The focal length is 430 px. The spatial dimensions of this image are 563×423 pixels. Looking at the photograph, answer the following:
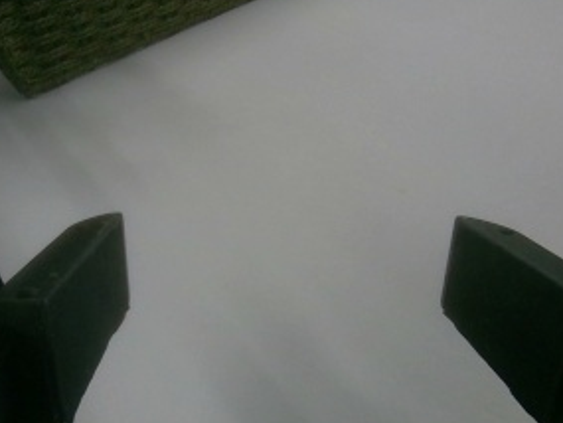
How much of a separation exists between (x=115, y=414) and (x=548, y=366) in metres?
0.16

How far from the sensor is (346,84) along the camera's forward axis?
31.9 centimetres

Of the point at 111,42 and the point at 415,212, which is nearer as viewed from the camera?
the point at 415,212

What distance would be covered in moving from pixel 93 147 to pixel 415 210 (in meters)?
0.21

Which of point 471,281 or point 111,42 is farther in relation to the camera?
point 111,42

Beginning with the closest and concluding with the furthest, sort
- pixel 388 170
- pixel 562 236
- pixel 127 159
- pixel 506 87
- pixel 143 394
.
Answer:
pixel 143 394, pixel 562 236, pixel 388 170, pixel 127 159, pixel 506 87

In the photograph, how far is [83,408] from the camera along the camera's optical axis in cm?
17.1

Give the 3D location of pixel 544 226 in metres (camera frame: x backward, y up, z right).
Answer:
(-0.222, -0.007, 0.129)

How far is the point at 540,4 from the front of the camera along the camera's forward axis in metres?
0.38

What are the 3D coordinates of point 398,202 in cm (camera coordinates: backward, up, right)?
(-23.8, 0.5, 6.2)

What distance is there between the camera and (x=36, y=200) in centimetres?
25.5

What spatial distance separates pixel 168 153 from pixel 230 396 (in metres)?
0.16

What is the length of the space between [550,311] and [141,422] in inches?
5.97

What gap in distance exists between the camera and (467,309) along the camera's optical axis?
0.09 meters

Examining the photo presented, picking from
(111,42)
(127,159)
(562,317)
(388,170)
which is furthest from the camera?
(111,42)

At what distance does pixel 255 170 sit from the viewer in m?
0.26

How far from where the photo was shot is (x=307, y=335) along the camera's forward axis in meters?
0.19

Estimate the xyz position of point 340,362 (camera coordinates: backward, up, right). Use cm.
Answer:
(-18.0, -6.2, 2.4)

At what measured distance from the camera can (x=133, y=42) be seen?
368mm

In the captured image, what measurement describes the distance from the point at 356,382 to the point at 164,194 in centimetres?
14.8

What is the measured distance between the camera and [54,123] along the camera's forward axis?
308 mm

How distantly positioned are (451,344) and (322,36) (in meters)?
0.28

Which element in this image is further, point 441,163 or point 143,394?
point 441,163
